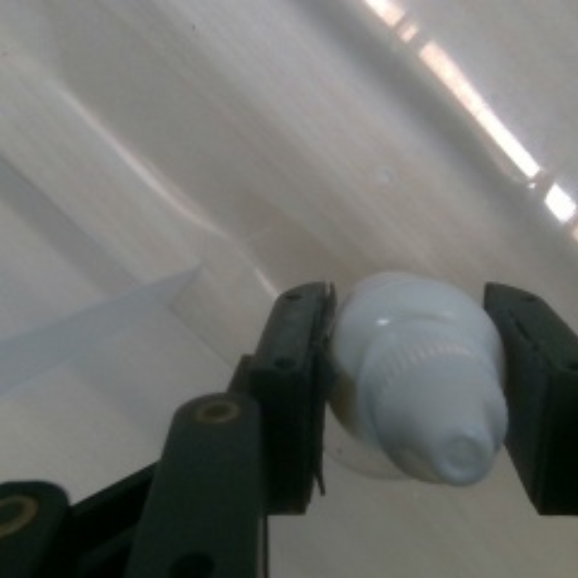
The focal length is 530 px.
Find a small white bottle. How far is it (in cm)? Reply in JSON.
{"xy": [417, 400], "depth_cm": 7.2}
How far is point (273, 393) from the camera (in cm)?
7.4
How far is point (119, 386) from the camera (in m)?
0.157
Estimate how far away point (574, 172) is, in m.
0.141
